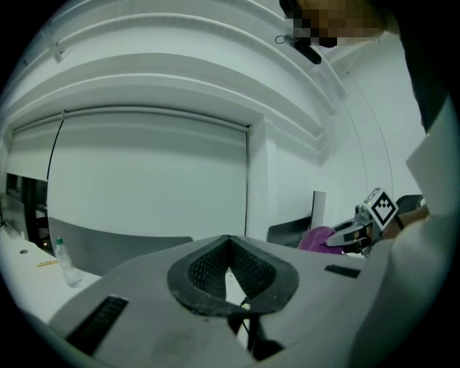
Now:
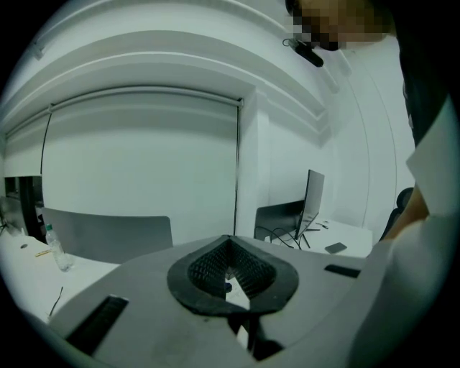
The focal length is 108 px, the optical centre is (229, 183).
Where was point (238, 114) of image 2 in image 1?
[247, 139]
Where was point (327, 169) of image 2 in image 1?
[328, 187]
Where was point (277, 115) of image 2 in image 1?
[282, 140]
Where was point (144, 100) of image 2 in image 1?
[160, 122]
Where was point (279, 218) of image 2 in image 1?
[287, 237]
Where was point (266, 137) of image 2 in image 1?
[274, 162]
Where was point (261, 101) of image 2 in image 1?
[268, 129]
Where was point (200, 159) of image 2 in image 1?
[214, 182]
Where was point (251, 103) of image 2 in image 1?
[260, 130]
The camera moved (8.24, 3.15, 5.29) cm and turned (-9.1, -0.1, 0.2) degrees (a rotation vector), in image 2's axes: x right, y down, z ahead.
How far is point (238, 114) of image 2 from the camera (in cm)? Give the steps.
In image 1: (247, 139)
Lens distortion: too large to triangulate
Depth ≈ 78.0 cm
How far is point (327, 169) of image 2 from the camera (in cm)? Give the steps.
In image 1: (328, 187)
Lens distortion: too large to triangulate
Depth ≈ 99.0 cm
